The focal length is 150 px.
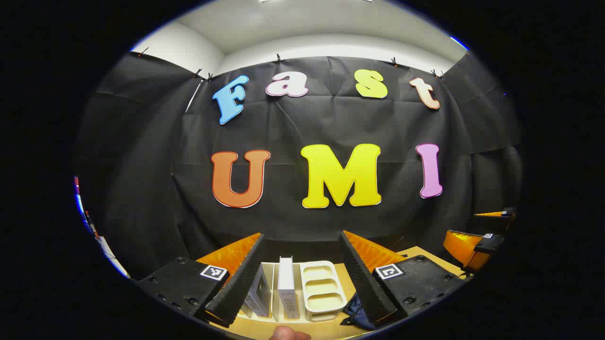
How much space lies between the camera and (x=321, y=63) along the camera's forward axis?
619 mm

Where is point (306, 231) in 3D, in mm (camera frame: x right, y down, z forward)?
(17, 267, 552)

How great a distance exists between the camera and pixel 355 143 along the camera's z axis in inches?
22.43

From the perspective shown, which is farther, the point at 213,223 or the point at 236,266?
the point at 213,223

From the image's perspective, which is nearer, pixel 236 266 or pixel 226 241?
pixel 236 266

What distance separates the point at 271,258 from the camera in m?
0.55

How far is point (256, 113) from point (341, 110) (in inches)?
15.07

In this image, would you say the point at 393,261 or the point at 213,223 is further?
the point at 213,223

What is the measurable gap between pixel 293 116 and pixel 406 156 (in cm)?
52.9

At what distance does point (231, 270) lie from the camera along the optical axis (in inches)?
2.84

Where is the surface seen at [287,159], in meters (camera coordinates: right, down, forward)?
(-0.058, -0.056, 0.583)

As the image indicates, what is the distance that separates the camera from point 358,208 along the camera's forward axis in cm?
55.1

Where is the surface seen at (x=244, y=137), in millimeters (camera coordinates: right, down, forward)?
(-253, -172, 601)

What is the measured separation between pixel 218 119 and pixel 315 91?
502 mm

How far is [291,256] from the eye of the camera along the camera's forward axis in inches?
21.65

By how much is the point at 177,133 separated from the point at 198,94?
0.32 meters

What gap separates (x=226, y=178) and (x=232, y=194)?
0.08m

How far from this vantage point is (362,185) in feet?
1.81

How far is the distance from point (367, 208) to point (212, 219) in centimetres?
67.9

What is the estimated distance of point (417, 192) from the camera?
516mm

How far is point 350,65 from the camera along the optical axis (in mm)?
604
